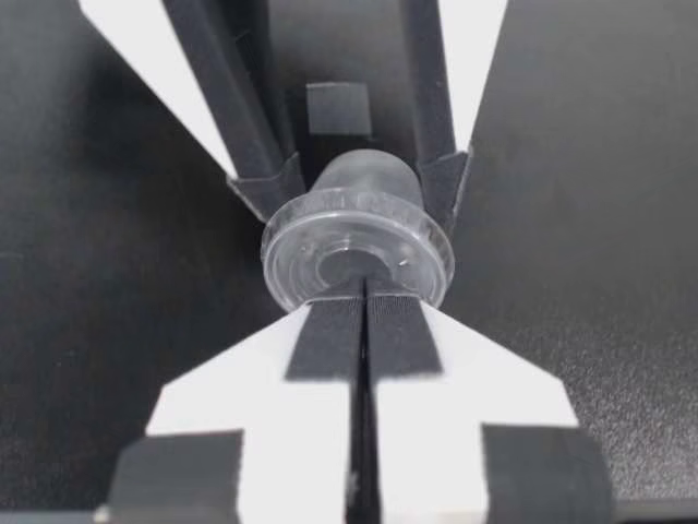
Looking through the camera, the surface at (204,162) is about 7.3 inches away.
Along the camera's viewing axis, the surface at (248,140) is 5.2 inches out.
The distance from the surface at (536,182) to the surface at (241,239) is 3.3 inches.
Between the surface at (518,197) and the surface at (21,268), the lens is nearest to the surface at (21,268).
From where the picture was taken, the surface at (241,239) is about 7.1 inches away.
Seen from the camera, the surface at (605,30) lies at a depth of 8.8 inches.
